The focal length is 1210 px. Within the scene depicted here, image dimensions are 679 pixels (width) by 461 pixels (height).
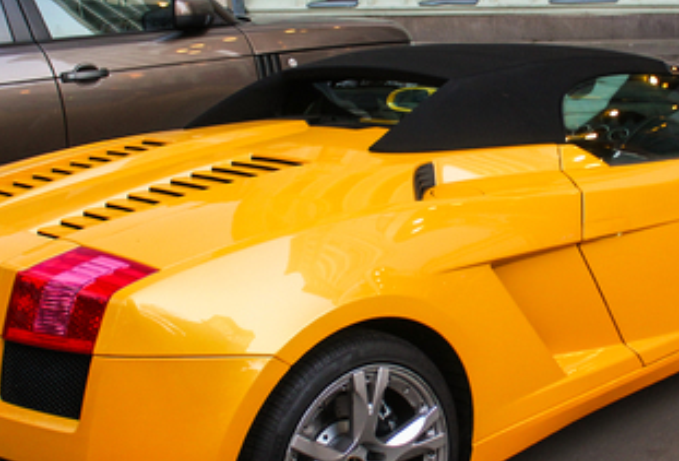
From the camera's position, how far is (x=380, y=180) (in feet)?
11.6

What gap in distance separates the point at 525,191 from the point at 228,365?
1181 millimetres

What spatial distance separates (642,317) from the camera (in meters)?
3.92

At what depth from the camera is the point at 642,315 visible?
3.92 metres

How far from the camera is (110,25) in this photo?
6298 millimetres

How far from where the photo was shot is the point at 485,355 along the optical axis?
11.2ft

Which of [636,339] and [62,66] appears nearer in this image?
[636,339]

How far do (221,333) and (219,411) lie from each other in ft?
0.60

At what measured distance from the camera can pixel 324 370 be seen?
3.02 metres

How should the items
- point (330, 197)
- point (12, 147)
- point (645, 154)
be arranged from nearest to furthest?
point (330, 197), point (645, 154), point (12, 147)

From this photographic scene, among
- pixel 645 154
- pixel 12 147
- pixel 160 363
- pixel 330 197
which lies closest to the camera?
pixel 160 363

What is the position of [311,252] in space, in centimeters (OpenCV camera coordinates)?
(-7, 6, 313)

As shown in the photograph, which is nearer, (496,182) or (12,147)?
(496,182)

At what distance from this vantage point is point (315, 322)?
2992 mm

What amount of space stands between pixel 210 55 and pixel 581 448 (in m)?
3.28

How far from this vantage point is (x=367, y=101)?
430 centimetres

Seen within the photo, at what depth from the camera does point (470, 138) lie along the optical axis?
12.4ft

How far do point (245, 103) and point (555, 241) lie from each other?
157cm

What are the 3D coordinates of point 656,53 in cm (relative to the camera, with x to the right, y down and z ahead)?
(392, -220, 1464)

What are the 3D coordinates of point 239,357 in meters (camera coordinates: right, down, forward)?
(-0.23, 0.30, 2.90)

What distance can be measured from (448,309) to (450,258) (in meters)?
0.14

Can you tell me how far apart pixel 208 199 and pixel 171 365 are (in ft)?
2.35

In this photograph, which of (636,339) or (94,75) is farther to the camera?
(94,75)
